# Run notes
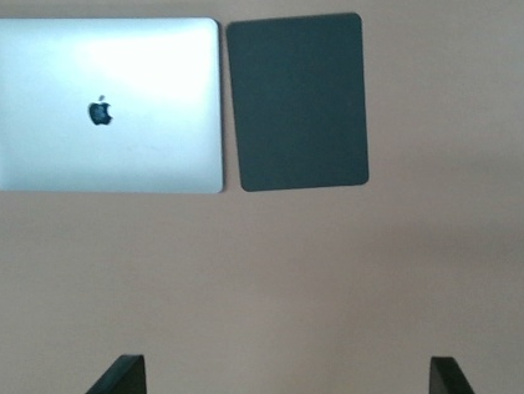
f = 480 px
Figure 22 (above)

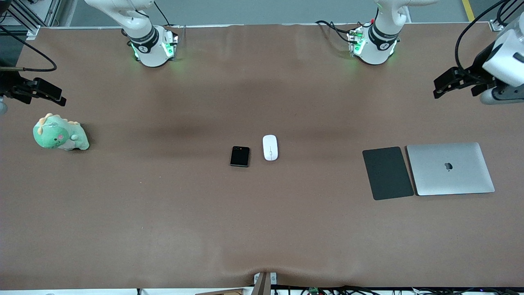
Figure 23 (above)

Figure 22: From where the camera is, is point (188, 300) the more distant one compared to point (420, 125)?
Yes.
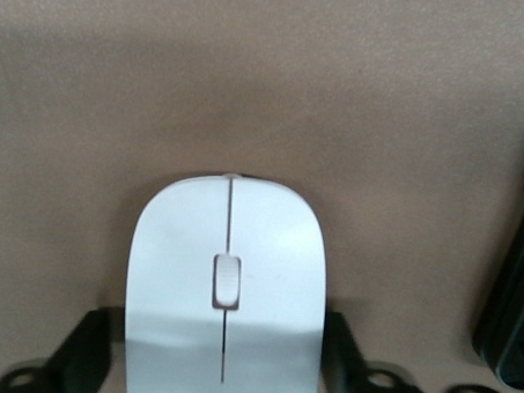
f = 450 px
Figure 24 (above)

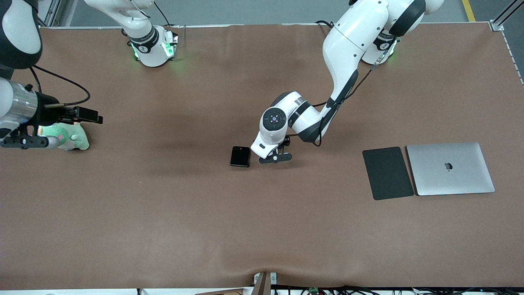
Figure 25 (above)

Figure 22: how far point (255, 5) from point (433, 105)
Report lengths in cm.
Roughly 24.5 cm.
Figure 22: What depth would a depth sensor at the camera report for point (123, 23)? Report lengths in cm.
Roughly 59.8 cm.
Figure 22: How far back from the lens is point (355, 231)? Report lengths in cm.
Roughly 61.5 cm.
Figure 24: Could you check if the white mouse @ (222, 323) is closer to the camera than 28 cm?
Yes.
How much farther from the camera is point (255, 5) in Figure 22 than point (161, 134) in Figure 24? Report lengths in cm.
44.8 cm.
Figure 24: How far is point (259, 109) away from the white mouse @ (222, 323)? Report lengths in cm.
Roughly 6.1 cm.
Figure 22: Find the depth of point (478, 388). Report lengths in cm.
Roughly 63.5 cm.
